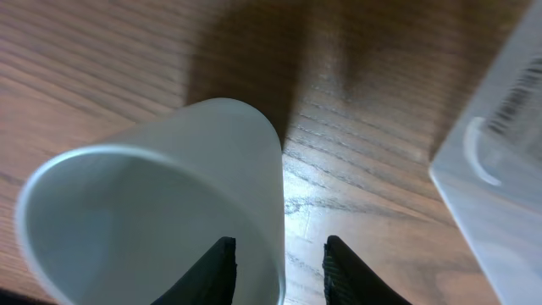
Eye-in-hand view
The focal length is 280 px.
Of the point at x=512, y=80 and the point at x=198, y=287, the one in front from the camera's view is the point at x=198, y=287.
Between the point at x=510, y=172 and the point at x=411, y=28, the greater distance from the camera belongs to the point at x=510, y=172.
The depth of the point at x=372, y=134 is 13.8 cm.
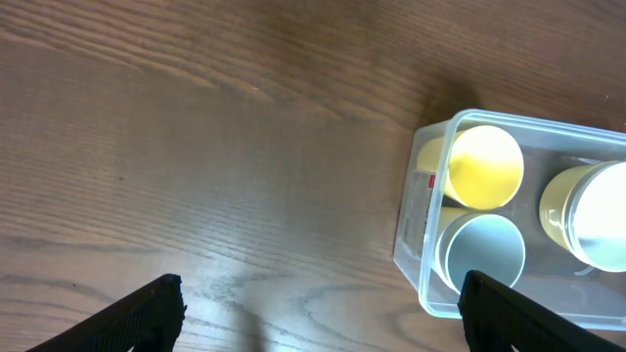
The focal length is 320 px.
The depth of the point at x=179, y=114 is 33.0 cm.
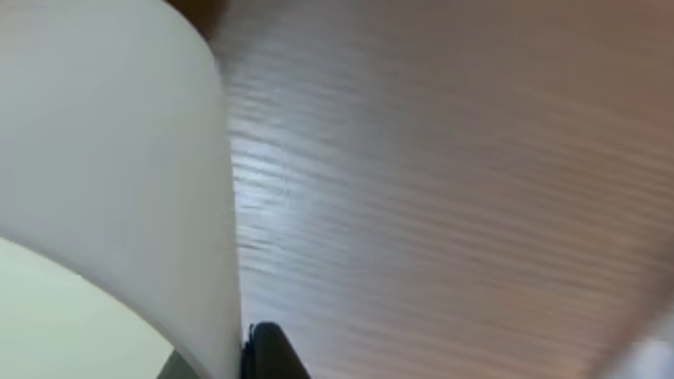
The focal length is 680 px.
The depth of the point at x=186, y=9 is 15.5 cm.
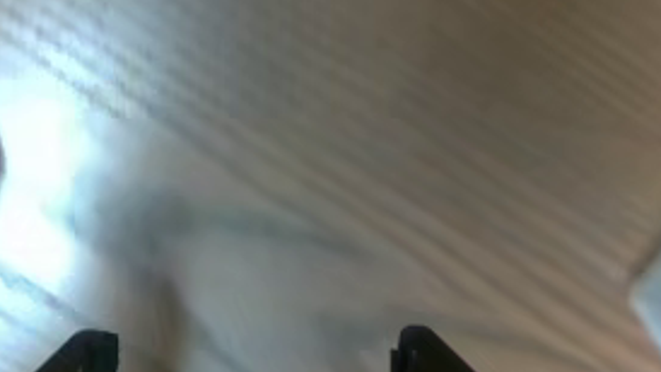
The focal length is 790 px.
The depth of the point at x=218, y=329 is 29.0 cm.
